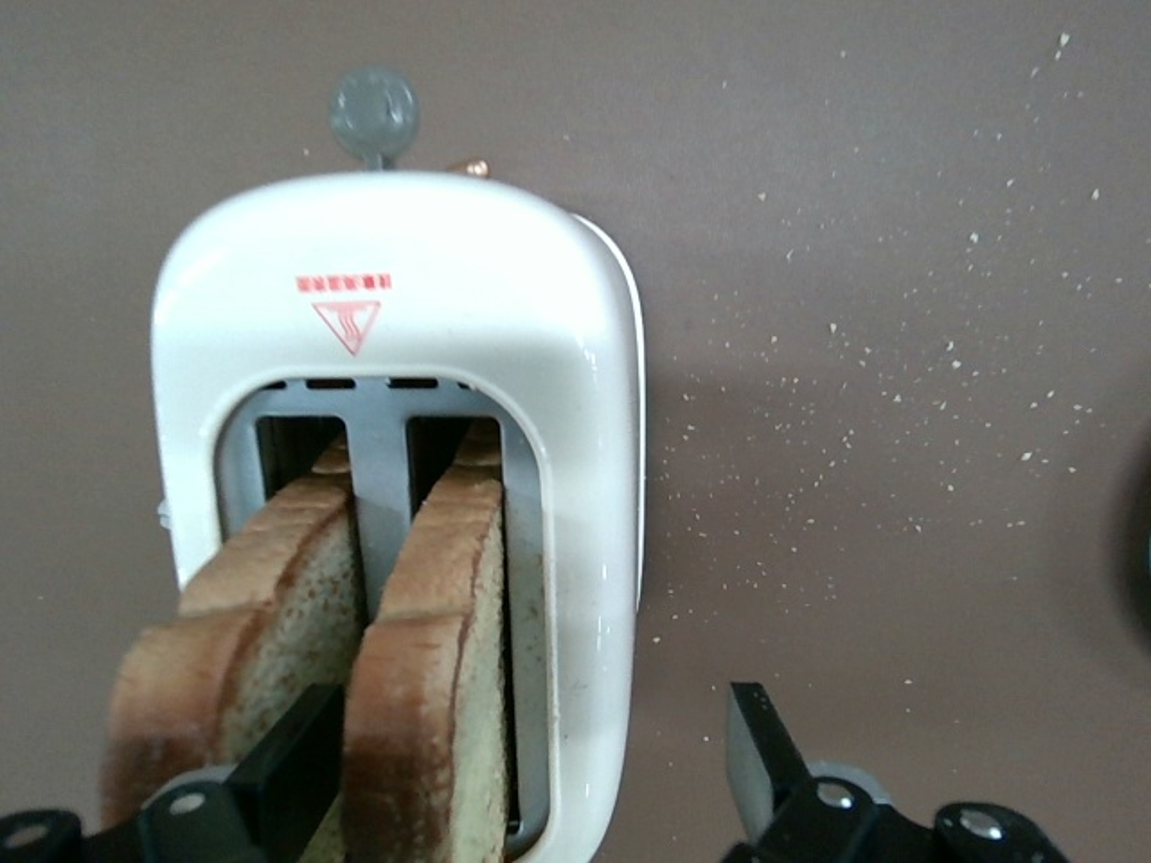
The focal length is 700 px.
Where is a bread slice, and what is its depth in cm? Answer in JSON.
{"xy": [265, 628], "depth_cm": 14.3}
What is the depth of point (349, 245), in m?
0.167
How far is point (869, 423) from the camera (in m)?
0.328
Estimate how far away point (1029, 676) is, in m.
0.351
